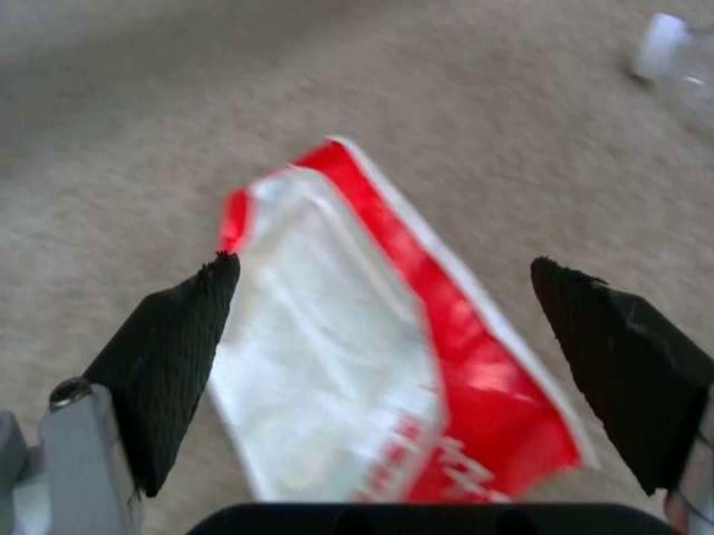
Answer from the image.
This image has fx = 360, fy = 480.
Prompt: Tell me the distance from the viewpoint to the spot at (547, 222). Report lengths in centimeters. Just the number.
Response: 20.7

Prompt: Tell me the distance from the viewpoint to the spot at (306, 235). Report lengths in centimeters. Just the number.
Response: 13.8

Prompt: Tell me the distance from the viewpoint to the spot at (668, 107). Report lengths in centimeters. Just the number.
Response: 26.3

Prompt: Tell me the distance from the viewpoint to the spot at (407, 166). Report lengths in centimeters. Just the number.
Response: 21.9

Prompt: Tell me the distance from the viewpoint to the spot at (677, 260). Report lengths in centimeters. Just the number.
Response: 20.2

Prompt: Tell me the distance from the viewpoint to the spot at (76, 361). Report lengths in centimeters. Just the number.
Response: 15.4

